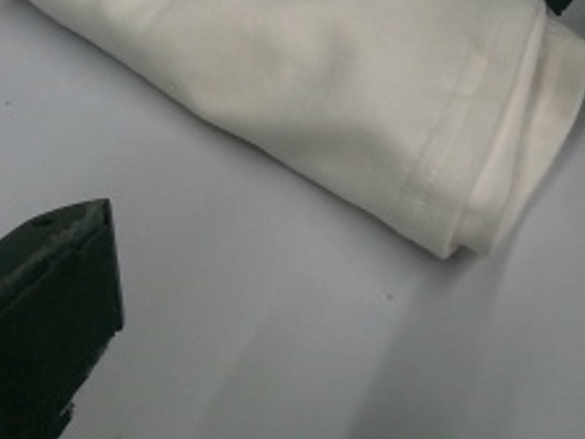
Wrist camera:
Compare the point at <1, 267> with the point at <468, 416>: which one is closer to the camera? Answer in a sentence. Weighing the point at <1, 267> against the point at <468, 416> for camera distance, the nearer is the point at <1, 267>.
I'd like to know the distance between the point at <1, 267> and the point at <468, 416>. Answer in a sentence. Measured in 3D, the distance from the point at <1, 267> to the point at <468, 416> is 11.2cm.
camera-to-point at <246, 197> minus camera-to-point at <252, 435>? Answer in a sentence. The extra depth of the point at <246, 197> over the point at <252, 435> is 3.3cm.
